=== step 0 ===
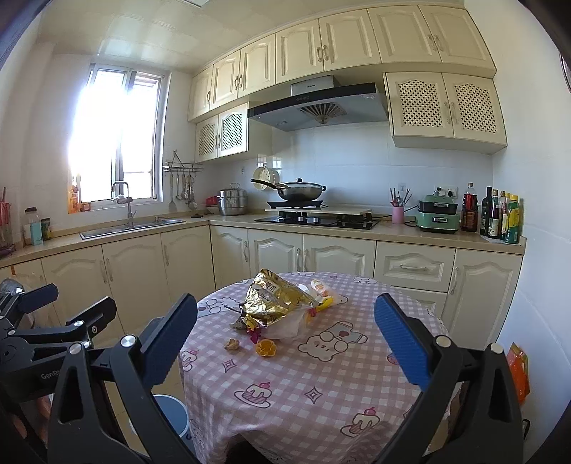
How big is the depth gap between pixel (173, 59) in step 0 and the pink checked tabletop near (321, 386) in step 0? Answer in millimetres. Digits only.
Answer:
1160
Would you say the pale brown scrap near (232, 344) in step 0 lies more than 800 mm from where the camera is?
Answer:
Nope.
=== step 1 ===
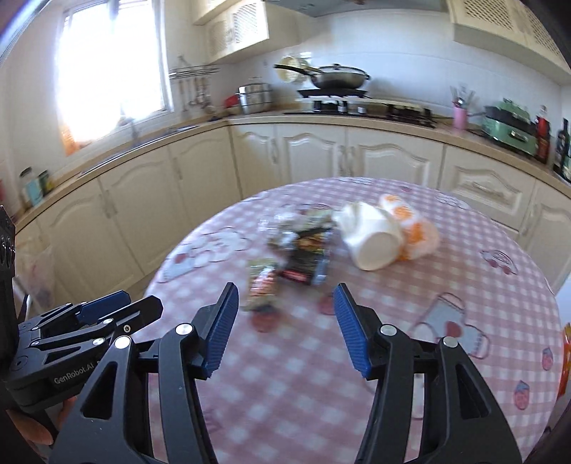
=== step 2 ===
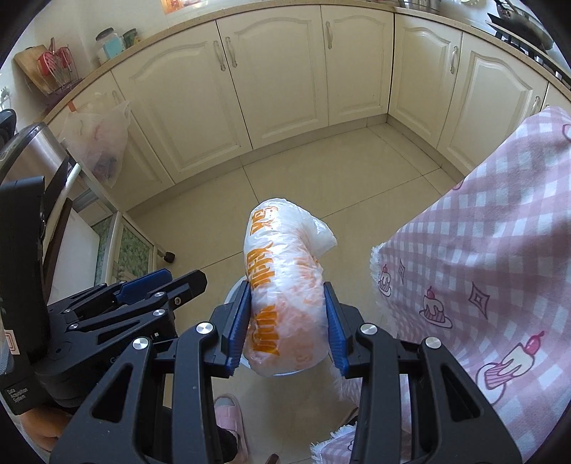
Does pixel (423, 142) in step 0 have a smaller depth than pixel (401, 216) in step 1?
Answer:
Nope.
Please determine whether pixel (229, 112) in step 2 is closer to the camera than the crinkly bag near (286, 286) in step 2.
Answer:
Nope.
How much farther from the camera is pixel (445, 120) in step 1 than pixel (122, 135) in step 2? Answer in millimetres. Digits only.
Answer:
253
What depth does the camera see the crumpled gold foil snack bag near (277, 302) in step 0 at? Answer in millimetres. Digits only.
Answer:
352
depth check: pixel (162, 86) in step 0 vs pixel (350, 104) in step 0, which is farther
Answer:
pixel (162, 86) in step 0
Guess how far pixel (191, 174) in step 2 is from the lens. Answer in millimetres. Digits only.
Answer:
1000
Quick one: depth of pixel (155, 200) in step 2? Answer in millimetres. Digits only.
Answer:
1020
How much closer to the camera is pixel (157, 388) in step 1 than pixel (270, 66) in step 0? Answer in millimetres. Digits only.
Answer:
1178
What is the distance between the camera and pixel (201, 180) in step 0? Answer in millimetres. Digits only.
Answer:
2164
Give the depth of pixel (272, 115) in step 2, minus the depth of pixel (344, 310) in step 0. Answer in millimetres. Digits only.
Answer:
441
